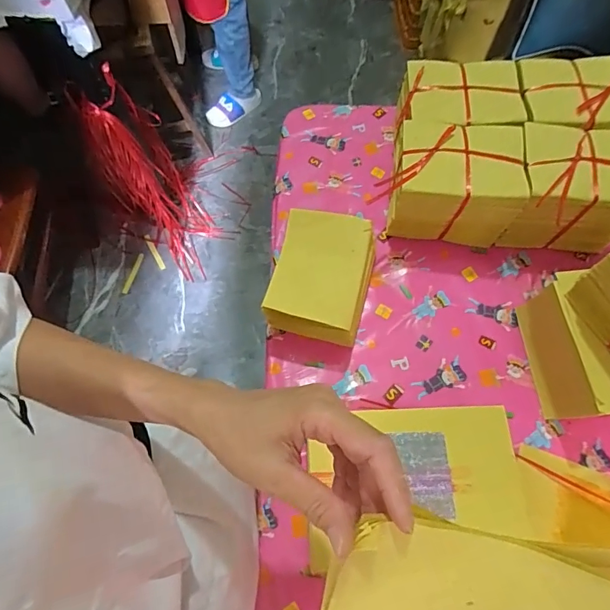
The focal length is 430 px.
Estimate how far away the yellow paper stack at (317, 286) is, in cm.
59.6
